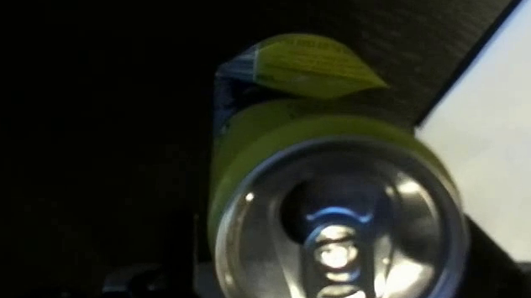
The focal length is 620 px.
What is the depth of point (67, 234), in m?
0.29
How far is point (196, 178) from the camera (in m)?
0.28
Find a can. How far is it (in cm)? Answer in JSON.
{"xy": [339, 228], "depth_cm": 15.0}
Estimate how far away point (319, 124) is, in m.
0.15
